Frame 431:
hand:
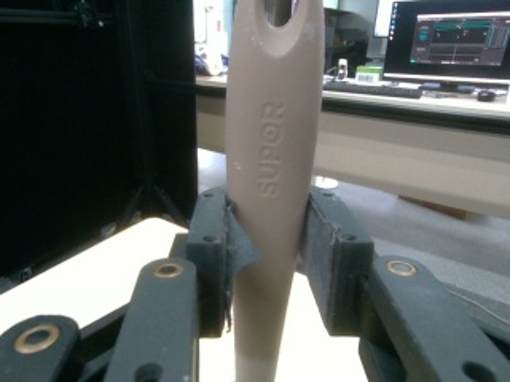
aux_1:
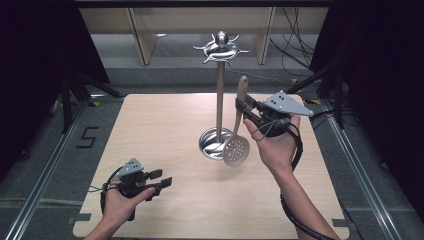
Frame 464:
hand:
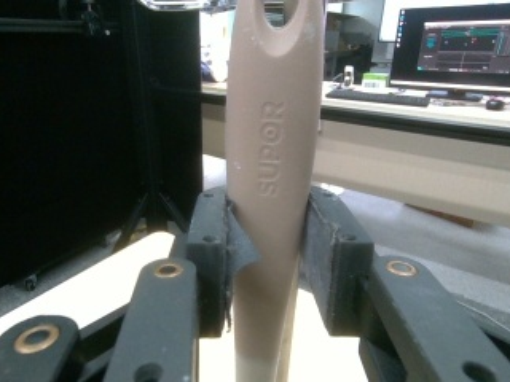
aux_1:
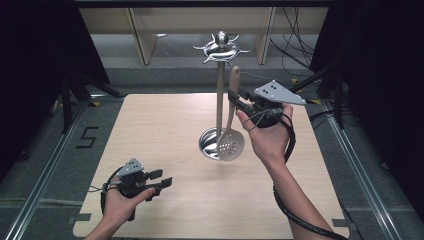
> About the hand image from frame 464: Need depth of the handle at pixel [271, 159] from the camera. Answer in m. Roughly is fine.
0.1 metres, roughly.
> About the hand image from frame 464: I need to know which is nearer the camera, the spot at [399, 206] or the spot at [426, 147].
The spot at [426, 147] sits closer.
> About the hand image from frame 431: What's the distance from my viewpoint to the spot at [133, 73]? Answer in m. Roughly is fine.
It's roughly 1.4 metres from the lens.
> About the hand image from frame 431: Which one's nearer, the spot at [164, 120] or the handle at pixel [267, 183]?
The handle at pixel [267, 183], I think.
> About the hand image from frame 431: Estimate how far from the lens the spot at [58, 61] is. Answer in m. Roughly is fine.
1.2 metres, roughly.
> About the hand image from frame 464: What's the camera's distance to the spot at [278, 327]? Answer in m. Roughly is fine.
The depth is 0.1 metres.
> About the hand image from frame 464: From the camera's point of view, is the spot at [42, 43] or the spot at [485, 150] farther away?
The farther one is the spot at [485, 150].
